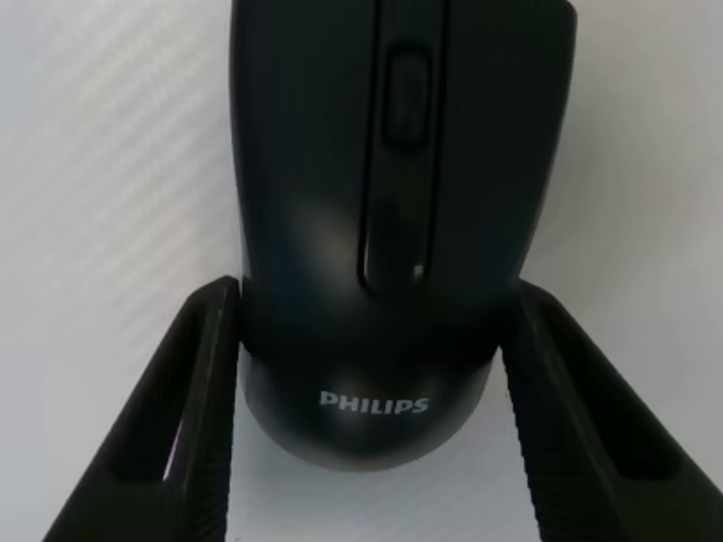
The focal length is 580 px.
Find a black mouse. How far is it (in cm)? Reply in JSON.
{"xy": [400, 92], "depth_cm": 9.0}
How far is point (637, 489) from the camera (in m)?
0.077
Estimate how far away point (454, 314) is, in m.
0.103
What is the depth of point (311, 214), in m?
0.096
